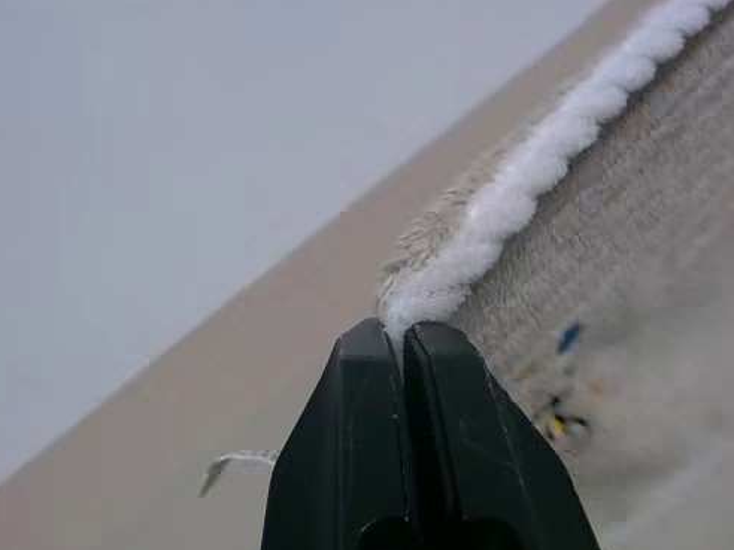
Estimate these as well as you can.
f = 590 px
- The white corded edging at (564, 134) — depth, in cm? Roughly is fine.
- 10 cm.
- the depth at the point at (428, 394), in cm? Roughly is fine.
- 7 cm.
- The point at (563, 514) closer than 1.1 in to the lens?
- No.
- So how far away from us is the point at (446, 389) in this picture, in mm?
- 73 mm.
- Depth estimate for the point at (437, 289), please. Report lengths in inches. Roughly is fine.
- 4 in.
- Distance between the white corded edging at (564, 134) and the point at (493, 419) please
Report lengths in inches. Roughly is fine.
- 2 in.
